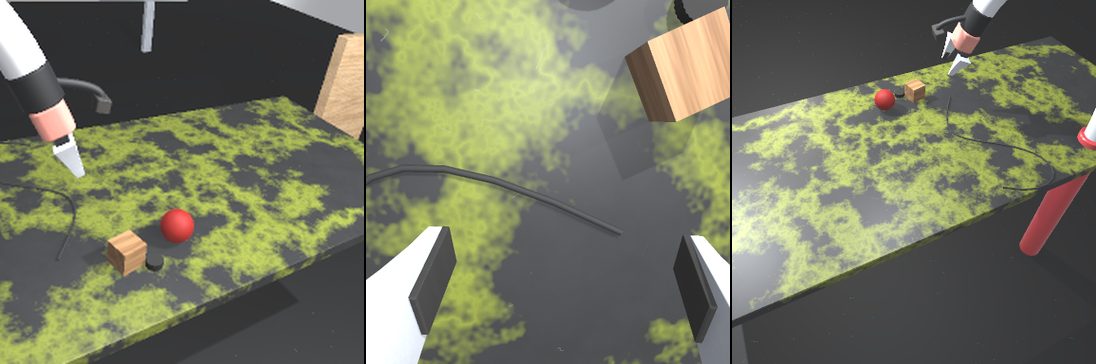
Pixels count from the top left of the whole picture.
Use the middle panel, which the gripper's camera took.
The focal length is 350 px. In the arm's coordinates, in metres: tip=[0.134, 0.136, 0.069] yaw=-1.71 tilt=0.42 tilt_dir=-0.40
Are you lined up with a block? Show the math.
Block: at (688, 68)
Spot straight below the gripper: (543, 172)
Gap right in the picture ~ 0.080 m
Gap up in the picture ~ 0.070 m
Picture right, in the arm's axes = (cos(yaw), sin(yaw)) = (cos(-1.71), sin(-1.71)) = (-0.139, -0.990)
Picture up, in the arm's axes = (-sin(yaw), cos(yaw)) = (0.990, -0.139)
Move = gap right * picture right + gap up * picture up = 0.080 * (-0.139, -0.990) + 0.070 * (0.990, -0.139) = (0.058, -0.089) m
Goal = tip + move = (0.134, 0.136) + (0.058, -0.089) = (0.192, 0.047) m
Length of the move = sqrt(0.058**2 + (-0.089)**2) = 0.106 m
Lined up (within 0.02 m)? 0.106 >= 0.02, so no
